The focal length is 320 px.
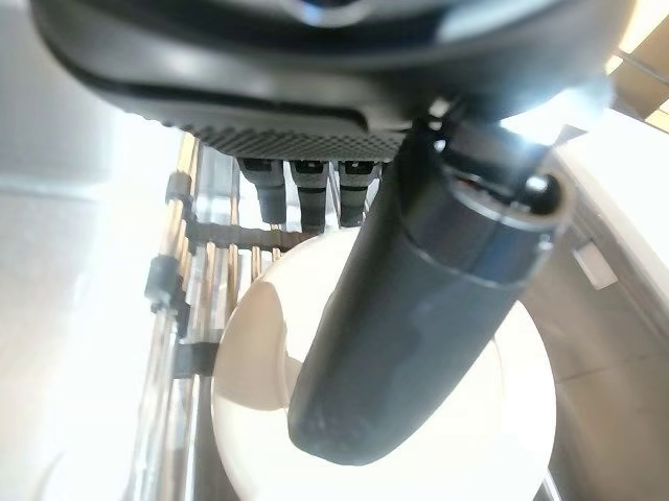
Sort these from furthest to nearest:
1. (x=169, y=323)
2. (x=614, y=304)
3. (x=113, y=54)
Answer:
(x=614, y=304), (x=169, y=323), (x=113, y=54)

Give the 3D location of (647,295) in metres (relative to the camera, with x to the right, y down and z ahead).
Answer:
(0.235, 0.024, 0.248)

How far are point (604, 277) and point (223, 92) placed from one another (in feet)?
1.096

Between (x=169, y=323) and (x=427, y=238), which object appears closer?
(x=427, y=238)

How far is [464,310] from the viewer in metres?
0.052

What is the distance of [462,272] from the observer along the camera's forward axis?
4.8cm

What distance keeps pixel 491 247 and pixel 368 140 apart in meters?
0.034

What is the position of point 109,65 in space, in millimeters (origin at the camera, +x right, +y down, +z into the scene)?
(-34, -29, 45)

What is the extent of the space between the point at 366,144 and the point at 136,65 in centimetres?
4.1

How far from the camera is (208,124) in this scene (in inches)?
2.38

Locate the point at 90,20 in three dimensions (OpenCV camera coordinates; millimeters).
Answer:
(-32, -31, 39)

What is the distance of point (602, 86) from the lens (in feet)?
0.163

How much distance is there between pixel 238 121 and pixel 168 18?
19 millimetres

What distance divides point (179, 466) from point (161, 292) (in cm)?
8.2

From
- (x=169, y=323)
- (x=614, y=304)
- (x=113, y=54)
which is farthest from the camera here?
(x=614, y=304)

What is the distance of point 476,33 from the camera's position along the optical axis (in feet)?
0.139

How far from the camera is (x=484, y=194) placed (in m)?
0.047

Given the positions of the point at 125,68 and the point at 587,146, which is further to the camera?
the point at 587,146

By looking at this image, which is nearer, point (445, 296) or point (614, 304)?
point (445, 296)

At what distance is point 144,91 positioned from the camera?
0.161 ft

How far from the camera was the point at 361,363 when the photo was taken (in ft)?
0.212

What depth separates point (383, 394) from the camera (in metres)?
0.065

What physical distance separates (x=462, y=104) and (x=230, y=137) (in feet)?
0.152
